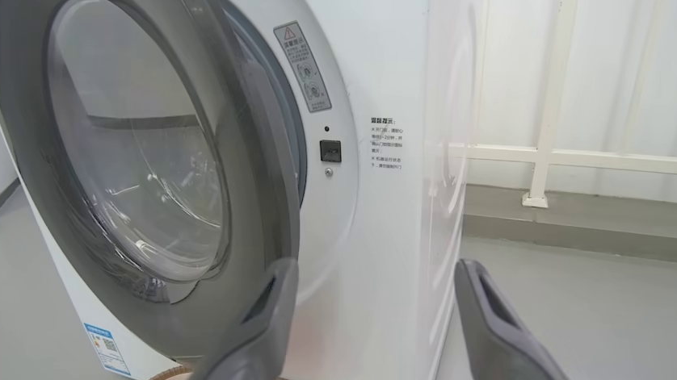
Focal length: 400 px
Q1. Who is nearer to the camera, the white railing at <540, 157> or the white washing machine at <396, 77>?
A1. The white washing machine, I think.

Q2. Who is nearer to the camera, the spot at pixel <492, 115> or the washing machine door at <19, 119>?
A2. The washing machine door at <19, 119>, I think.

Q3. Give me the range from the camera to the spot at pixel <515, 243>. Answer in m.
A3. Around 1.124 meters.

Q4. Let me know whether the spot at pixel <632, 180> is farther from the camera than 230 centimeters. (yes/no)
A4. No

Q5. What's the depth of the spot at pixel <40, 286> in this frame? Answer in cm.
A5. Roughly 105.5 centimeters from the viewpoint.

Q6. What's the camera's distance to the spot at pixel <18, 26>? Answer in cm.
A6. Somewhere near 42.7 centimeters.

